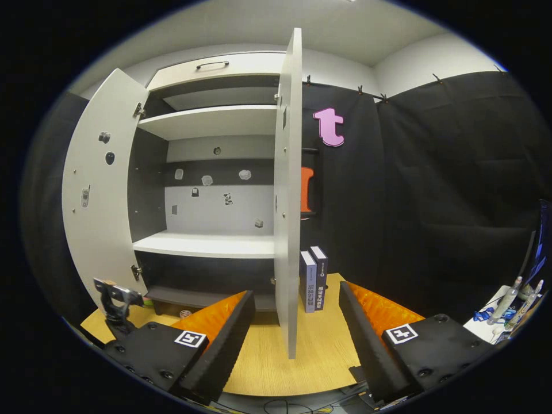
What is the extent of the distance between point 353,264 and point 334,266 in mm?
131

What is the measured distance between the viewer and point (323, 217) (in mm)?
1003

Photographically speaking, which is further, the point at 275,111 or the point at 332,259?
the point at 332,259

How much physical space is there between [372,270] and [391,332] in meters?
1.228

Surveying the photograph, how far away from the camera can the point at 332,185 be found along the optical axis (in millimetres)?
995

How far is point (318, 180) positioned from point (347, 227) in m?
0.352

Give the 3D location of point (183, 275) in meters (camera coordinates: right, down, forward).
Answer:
(-0.428, 0.343, 0.704)

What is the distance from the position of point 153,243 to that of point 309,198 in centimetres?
79.0

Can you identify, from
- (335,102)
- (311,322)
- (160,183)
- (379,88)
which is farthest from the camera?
(379,88)

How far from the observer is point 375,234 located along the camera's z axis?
3.372ft

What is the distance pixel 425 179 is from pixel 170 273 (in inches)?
56.13

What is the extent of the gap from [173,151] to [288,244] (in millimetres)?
771

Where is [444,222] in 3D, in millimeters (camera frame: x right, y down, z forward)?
(879, 85, 656)

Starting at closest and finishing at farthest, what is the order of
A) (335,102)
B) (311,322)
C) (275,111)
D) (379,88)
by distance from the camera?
(275,111)
(311,322)
(335,102)
(379,88)

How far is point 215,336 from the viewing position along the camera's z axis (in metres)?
0.074

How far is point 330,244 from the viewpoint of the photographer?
101.7 cm

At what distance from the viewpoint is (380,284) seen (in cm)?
102.0

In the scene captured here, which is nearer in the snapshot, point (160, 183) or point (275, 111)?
point (275, 111)

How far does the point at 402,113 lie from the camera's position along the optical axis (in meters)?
0.840

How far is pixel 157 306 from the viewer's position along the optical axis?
54.0 cm

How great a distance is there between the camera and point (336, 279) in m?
0.941

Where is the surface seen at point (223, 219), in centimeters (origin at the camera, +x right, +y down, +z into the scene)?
(-23.1, 6.0, 78.0)

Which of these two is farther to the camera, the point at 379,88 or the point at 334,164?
the point at 379,88
